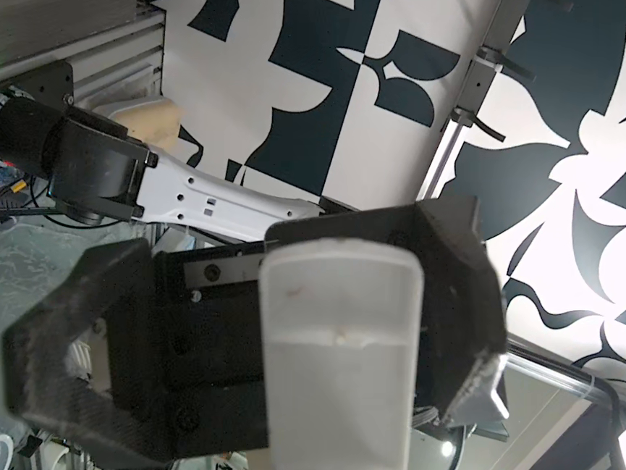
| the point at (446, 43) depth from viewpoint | 642 mm |
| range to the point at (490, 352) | 83 mm |
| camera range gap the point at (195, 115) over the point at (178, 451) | 631 mm |
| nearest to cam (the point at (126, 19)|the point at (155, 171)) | the point at (155, 171) |
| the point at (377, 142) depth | 728 mm |
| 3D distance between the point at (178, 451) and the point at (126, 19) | 606 mm |
